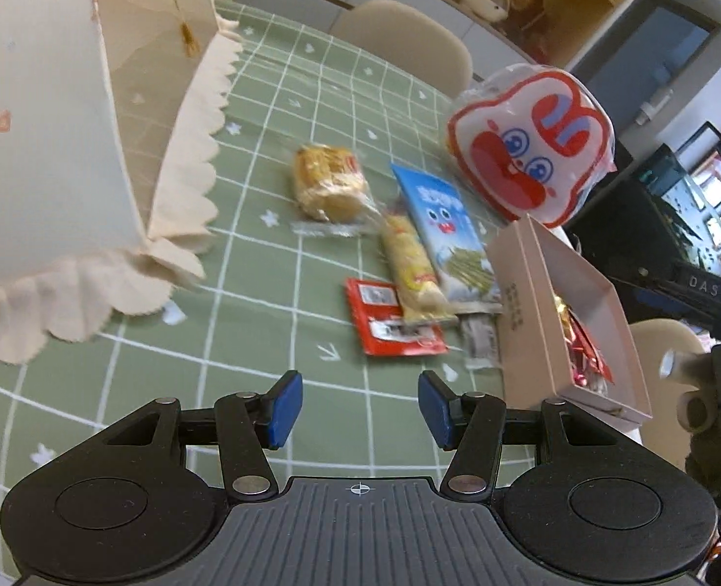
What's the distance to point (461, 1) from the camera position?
approx. 41 inches
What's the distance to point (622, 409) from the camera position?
approx. 11 inches
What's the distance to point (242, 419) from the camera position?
approx. 3 inches
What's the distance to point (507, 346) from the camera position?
approx. 12 inches
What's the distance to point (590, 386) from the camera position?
approx. 13 inches
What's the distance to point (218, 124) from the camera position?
approx. 11 inches
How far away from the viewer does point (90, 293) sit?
approx. 6 inches
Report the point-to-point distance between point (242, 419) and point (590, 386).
approx. 15 inches
